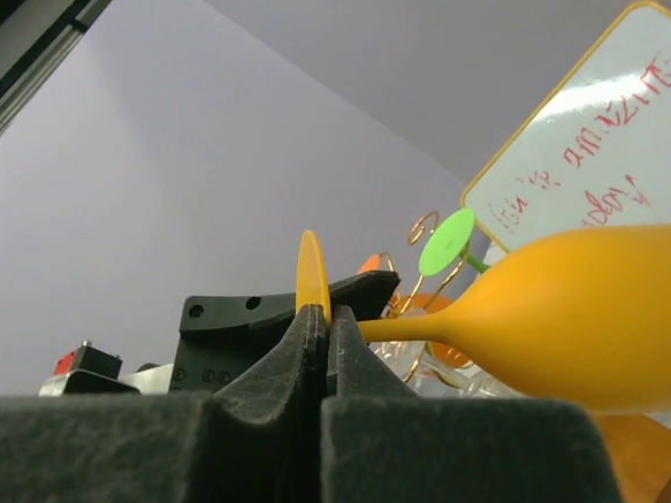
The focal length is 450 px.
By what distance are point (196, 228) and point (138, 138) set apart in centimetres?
20.2

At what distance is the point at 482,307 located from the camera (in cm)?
15.1

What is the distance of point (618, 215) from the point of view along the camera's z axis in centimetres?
58.2

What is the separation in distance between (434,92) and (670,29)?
0.400m

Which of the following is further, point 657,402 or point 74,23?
point 74,23

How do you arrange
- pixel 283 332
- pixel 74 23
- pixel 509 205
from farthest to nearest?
1. pixel 74 23
2. pixel 509 205
3. pixel 283 332

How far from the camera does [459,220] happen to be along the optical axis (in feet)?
1.360

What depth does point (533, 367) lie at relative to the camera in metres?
0.141

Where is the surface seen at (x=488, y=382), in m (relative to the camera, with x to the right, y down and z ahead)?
(0.139, 0.119, 0.404)

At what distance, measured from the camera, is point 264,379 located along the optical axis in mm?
85

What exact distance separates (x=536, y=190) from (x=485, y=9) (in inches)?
11.05

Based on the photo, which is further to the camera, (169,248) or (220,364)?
(169,248)

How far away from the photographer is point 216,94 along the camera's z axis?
929 mm

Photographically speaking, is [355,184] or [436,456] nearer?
[436,456]

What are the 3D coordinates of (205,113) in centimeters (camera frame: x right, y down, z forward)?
(-26.2, -27.8, 91.6)

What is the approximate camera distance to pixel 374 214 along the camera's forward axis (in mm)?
1000

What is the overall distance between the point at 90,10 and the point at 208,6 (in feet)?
7.517

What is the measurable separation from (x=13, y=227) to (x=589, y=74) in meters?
0.933

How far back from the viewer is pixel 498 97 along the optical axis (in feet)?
2.617

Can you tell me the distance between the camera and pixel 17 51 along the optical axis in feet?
8.174

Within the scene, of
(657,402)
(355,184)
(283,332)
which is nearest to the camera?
(657,402)

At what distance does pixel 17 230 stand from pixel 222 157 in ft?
1.243

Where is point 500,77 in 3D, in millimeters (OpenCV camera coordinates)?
(281, -296, 760)
